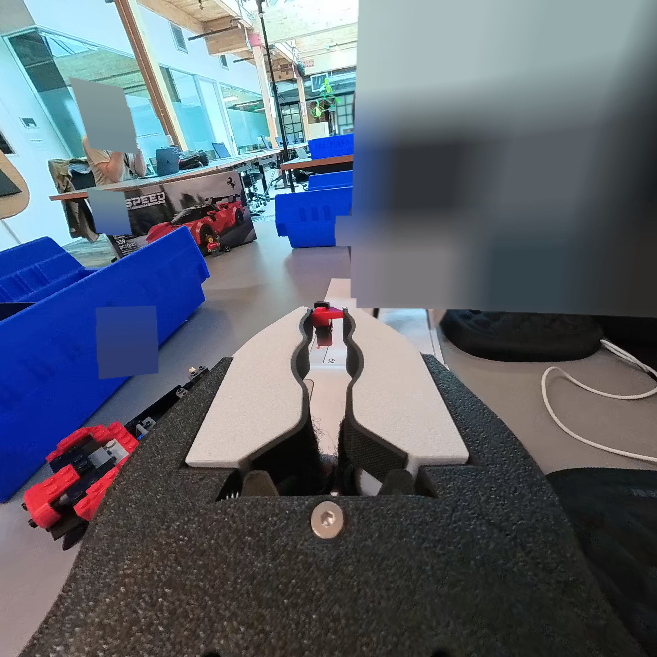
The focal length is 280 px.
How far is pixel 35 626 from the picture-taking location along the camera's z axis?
0.427ft

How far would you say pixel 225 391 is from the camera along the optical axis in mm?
82

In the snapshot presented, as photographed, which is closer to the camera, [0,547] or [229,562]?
[229,562]

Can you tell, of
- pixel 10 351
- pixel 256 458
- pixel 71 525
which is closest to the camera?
pixel 256 458

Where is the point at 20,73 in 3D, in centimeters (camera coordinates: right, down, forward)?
(-406.7, -336.8, 363.5)

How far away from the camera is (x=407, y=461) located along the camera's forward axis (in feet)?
0.21

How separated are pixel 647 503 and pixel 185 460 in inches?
7.62

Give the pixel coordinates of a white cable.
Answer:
(574, 435)

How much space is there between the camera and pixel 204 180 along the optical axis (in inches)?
21.13

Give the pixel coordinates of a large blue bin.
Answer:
(106, 320)

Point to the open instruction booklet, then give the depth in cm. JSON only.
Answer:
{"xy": [329, 359], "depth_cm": 25.7}

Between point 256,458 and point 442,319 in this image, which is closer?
point 256,458

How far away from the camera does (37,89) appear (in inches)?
148.87

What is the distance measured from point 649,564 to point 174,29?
25.877 feet

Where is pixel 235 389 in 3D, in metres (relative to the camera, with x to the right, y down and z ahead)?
(-0.028, 0.018, 0.082)

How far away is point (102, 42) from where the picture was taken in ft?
13.20

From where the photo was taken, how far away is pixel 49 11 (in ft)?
11.38

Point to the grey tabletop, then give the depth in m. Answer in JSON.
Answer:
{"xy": [248, 284], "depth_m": 0.435}

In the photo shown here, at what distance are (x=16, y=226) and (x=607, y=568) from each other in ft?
18.44

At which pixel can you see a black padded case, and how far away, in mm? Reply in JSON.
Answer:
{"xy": [519, 334], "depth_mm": 231}

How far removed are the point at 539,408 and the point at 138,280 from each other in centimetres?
35.7

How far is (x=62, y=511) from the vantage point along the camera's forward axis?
15.9 cm
